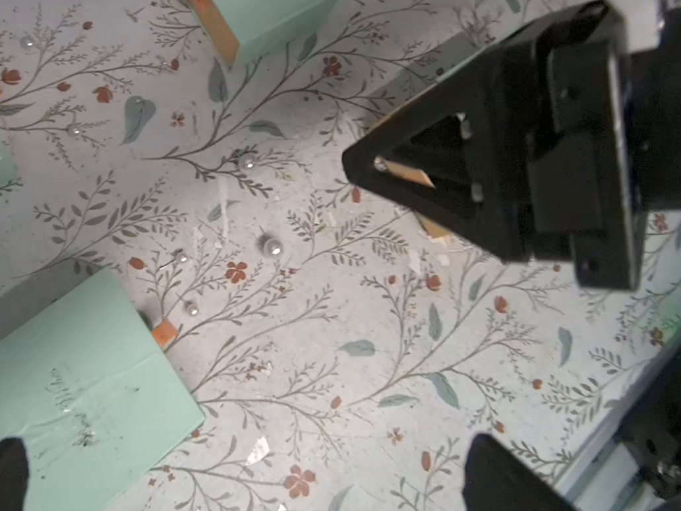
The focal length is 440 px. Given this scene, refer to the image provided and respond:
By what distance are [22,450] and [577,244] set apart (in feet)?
0.478

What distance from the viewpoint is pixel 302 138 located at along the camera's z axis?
311 millimetres

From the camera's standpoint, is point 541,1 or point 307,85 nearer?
point 307,85

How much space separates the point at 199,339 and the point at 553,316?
26.7 cm

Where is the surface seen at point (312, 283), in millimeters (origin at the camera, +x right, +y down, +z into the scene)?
(-21, 17, 300)

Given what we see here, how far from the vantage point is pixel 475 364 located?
0.347 metres

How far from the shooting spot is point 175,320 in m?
0.258

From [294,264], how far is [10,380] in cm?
17.2

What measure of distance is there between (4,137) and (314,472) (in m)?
0.266

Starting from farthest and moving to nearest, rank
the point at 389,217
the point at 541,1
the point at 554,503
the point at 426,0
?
the point at 541,1 > the point at 426,0 > the point at 389,217 > the point at 554,503

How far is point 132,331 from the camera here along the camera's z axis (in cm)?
21.5

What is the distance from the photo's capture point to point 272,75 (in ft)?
1.005

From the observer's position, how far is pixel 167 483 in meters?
0.247

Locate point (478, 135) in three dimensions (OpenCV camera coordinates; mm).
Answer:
(40, -35, 146)

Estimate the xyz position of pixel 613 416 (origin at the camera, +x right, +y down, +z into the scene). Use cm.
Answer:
(19.2, 10.8, 39.3)

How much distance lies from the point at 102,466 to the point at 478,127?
21.1 centimetres

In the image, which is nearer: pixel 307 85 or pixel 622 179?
pixel 622 179

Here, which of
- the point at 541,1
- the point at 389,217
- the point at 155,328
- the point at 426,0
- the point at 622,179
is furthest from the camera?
the point at 541,1

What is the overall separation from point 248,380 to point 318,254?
0.089 m

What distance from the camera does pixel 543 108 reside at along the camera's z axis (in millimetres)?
140

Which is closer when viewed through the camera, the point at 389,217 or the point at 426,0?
the point at 389,217

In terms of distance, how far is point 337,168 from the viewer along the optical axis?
31.9 cm

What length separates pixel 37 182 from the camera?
22.9cm
